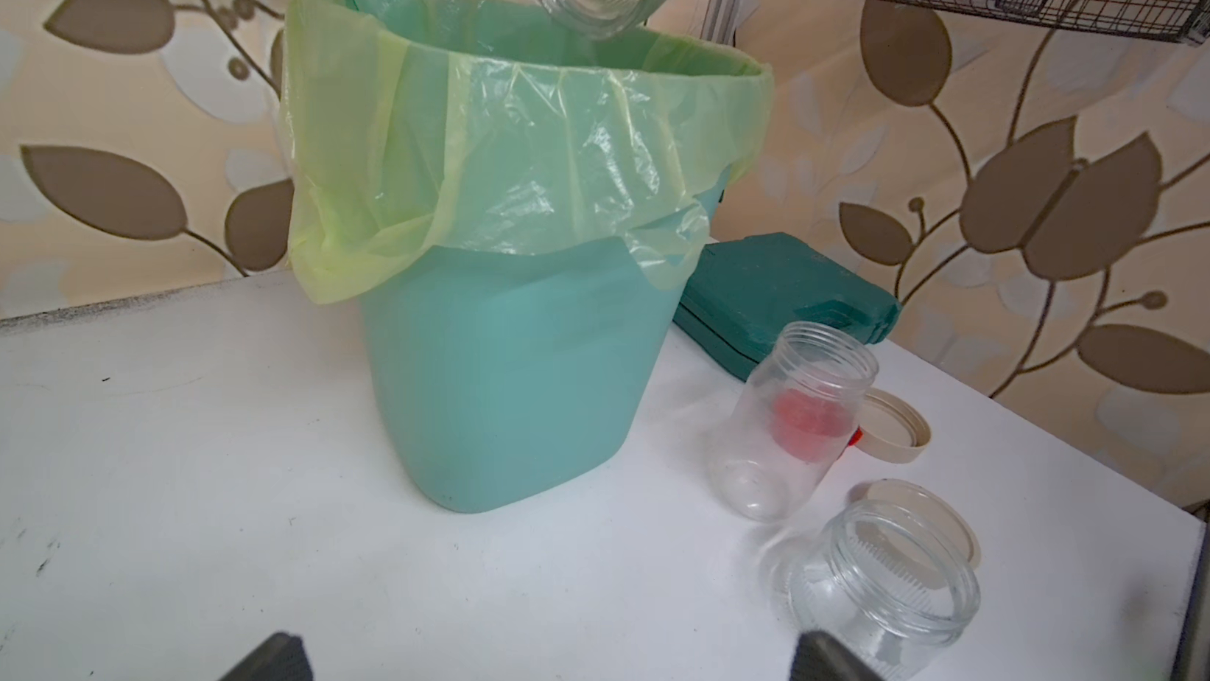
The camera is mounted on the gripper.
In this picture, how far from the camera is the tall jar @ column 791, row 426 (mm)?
Roughly 324 mm.
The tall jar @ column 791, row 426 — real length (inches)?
Best guess, 5.6 in.
